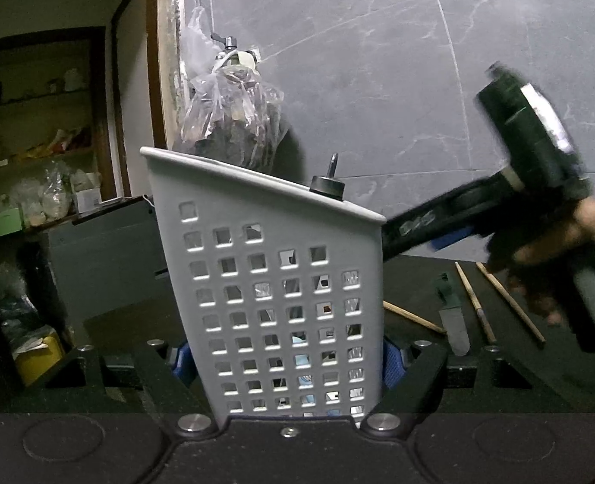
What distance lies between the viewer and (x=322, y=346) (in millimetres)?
105

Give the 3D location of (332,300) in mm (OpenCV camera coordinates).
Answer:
(11, 19, 102)

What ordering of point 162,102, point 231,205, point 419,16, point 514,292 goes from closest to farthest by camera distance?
point 231,205
point 514,292
point 419,16
point 162,102

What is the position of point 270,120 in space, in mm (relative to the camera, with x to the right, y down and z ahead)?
(-47, -217, 547)

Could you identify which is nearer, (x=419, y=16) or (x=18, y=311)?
(x=419, y=16)

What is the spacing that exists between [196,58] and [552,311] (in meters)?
0.81

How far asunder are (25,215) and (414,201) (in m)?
1.89

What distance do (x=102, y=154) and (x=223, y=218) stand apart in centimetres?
193.0

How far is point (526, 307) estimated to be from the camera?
28.1 centimetres

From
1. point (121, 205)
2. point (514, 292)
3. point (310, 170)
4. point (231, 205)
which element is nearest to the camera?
point (231, 205)

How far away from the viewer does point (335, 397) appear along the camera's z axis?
0.357ft

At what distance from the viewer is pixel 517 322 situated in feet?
0.85

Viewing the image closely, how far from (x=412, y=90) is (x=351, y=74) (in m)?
0.12

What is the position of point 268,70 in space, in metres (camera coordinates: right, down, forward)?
(-0.064, -0.390, 0.660)

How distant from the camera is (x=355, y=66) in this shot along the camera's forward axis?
1.688 feet

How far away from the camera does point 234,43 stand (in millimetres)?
635

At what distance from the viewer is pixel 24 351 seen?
98.6 cm

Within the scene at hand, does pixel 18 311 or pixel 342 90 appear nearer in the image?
pixel 342 90

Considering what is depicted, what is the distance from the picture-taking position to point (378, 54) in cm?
47.7

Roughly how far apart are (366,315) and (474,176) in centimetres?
42.3

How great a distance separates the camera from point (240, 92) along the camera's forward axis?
1.763ft

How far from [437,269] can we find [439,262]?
32mm

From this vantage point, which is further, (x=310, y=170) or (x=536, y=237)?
(x=310, y=170)
